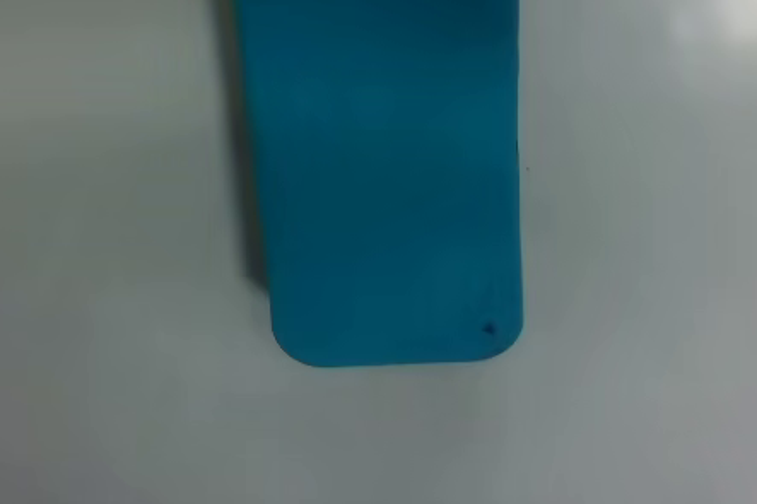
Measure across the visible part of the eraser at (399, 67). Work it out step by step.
Real span ~ 5.9 cm
Edges: (225, 69), (519, 67)
Span in the image = sqrt((519 - 225)**2 + (69 - 67)**2) = 294 px
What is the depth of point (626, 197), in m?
0.217
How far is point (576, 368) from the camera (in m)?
0.229
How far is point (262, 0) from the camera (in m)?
0.182
